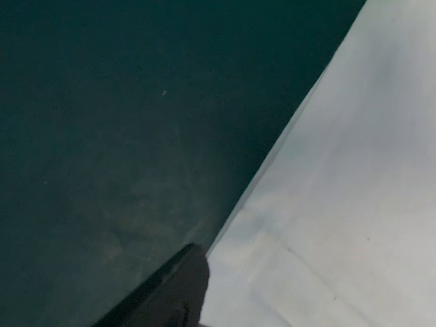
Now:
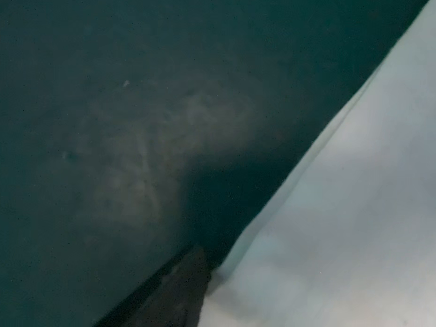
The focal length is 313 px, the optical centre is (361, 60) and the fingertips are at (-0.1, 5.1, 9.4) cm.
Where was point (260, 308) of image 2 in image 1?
[262, 227]
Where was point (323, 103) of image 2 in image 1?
[295, 91]
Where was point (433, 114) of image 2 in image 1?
[367, 91]
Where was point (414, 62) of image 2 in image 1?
[351, 60]
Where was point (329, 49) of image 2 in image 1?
[294, 57]
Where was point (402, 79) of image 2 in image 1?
[344, 71]
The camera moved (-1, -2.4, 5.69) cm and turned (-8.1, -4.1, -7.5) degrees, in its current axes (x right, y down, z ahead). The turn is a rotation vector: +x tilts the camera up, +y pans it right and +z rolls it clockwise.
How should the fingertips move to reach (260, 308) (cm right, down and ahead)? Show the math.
In image 1: (262, 227)
Lens distortion: small
With the camera's turn undone = (262, 227) rotated by (8.1, 4.1, 7.5) degrees = (275, 160)
Shift in y = 160 - 308 = -148 px
Pixels from centre = 160 - 60 = 100 px
Depth = (focal length · move down - pixels from centre · move ahead) / shift = (313 · (-2.4) - 100 · 5.69) / (-148) = (-751.2 - 569) / (-148) = -1320.2 / (-148) = 8.9 cm
Right of the camera ≈ -2.9 cm
Down from the camera ≈ 6.6 cm
From the fingertips = (right, down, depth) - fingertips = (-2.9, 6.6, 8.9) - (-0.1, 5.1, 9.4) = (-2.8, 1.5, -0.5) cm
Between the fingers? maybe
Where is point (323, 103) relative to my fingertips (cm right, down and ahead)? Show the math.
In image 1: (295, 91)
Lens distortion: small
With the camera's turn undone = (295, 91) rotated by (8.1, 4.1, 7.5) degrees = (318, 39)
Shift in y = 39 - 103 = -64 px
Pixels from centre = 39 - 60 = -21 px
Depth = (focal length · move down - pixels from centre · move ahead) / shift = (313 · (-2.4) - (-21) · 5.69) / (-64) = (-751.2 - (-119.49)) / (-64) = -631.71 / (-64) = 9.9 cm
Right of the camera = (x - centre x) · depth / focal length = (323 - 361) · 9.9 / 313 = -1.2 cm
Down from the camera = (y - centre y) · depth / focal length = (103 - 60) · 9.9 / 313 = 1.4 cm
From the fingertips = (right, down, depth) - fingertips = (-1.2, 1.4, 9.9) - (-0.1, 5.1, 9.4) = (-1.1, -3.7, 0.5) cm
Between the fingers? no
